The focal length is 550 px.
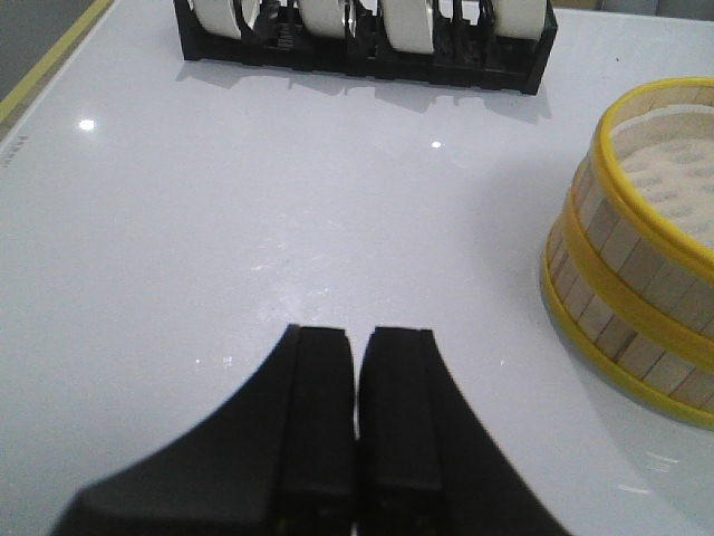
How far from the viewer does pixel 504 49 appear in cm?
61.4

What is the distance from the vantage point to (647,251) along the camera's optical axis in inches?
12.29

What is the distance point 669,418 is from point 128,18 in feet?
2.319

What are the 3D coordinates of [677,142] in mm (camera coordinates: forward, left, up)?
(405, -235, 74)

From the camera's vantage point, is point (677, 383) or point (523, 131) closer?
point (677, 383)

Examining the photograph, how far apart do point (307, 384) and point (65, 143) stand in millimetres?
518

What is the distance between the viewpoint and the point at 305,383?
0.093m

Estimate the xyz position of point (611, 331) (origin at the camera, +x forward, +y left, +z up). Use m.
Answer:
(0.360, -0.166, -0.057)

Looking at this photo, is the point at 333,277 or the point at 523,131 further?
the point at 523,131

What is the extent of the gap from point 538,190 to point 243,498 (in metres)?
0.489

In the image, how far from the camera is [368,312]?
40.8 centimetres

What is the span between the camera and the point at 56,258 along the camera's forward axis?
0.427 metres

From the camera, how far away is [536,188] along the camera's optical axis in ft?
1.689

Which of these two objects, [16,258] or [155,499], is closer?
[155,499]

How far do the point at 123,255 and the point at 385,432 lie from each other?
0.399 m

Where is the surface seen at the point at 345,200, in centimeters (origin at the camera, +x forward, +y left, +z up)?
(48.7, 1.1, 3.8)

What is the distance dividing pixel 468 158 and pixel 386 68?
15.7 cm

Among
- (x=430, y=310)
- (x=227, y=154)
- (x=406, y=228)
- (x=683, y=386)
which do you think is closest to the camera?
(x=683, y=386)

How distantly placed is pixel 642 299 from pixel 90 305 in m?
0.370

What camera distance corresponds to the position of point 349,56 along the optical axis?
0.613m

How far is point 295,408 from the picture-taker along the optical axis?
8.6cm

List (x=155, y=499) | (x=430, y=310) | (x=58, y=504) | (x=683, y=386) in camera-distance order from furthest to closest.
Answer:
(x=430, y=310) > (x=683, y=386) > (x=58, y=504) > (x=155, y=499)

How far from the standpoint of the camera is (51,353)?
0.372 m
